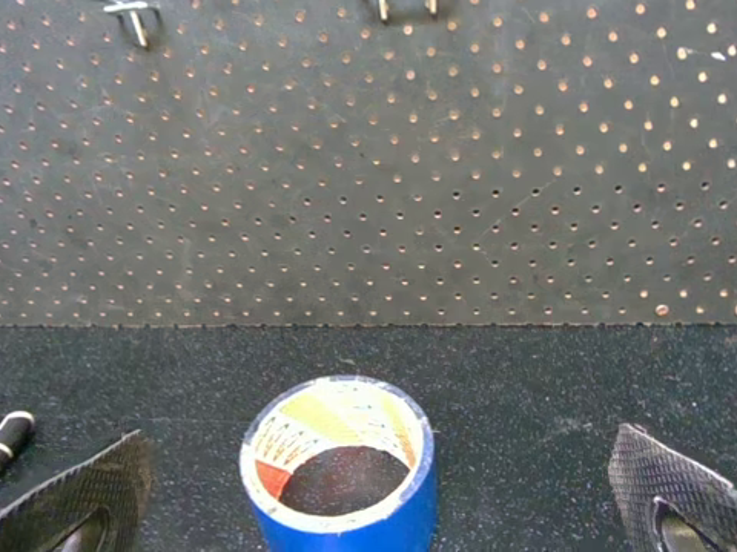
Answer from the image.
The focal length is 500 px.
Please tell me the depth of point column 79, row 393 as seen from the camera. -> Around 36.3 centimetres
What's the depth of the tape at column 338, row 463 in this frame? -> Around 28.1 centimetres
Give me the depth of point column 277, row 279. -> Around 38.8 centimetres
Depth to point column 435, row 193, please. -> Around 34.0 centimetres
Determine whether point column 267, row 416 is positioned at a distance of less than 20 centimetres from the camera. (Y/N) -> N
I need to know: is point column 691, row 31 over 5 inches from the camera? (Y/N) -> Y
